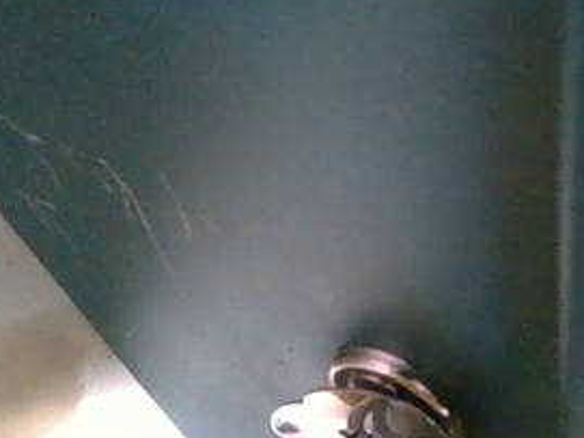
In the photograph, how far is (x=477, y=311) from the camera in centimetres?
5.9

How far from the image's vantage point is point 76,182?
72mm

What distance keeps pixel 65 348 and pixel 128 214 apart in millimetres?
36

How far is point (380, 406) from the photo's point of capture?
0.07 m

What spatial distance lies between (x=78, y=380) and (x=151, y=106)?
56 mm

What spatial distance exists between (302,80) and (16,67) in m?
0.02

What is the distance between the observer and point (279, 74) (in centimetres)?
5.0

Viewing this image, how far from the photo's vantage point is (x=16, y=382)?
0.314ft

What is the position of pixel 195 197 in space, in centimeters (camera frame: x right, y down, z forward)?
(-0.7, -0.2, 6.4)

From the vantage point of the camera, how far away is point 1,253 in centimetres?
9.0

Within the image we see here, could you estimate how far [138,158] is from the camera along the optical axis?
0.208 feet

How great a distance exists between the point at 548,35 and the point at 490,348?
2.9 cm

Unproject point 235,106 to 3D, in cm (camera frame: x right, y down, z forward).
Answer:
(-0.3, -0.7, 5.4)

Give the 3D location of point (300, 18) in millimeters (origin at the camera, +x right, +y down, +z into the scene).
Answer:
(1, -10, 46)

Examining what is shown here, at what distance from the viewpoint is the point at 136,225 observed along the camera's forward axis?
72 millimetres

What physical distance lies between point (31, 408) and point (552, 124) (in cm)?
7.5

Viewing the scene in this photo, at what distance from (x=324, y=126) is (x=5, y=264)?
0.05m

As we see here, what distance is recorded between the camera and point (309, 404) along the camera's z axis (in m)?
0.08
